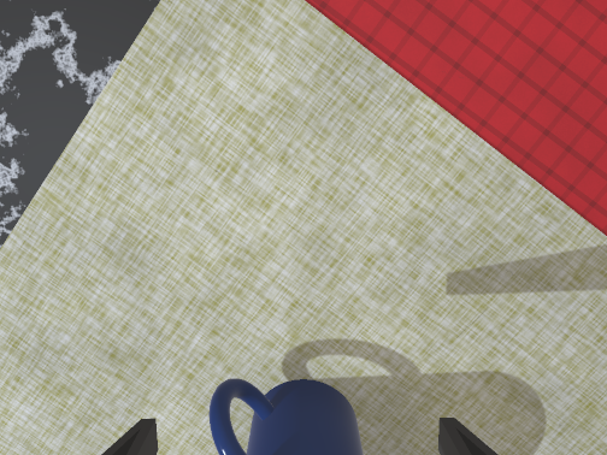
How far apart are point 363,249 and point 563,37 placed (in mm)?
153

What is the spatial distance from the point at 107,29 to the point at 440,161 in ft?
2.969

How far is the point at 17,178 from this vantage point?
3.297 ft

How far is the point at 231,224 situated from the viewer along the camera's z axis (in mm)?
272

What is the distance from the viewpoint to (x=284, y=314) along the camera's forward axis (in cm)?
28.4

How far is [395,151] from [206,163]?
0.345ft

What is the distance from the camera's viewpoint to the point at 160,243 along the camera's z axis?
27.4 cm

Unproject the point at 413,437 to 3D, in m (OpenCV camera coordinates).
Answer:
(0.067, 0.128, 0.300)

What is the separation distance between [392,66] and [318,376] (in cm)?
18.4

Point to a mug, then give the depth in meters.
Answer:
[292,442], 0.235 meters

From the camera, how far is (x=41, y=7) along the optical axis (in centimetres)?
93.3

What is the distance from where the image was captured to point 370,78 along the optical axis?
256 mm

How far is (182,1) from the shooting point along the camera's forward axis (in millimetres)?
247

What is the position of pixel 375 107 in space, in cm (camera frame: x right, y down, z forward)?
(3.9, -6.5, 25.9)

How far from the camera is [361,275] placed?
0.915 feet
